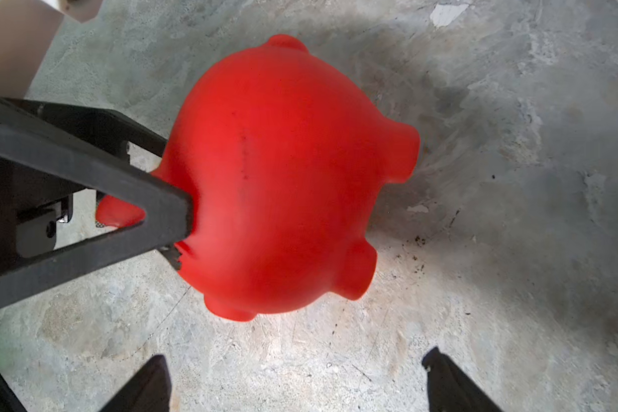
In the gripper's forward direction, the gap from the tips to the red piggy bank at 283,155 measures 5.0 cm.
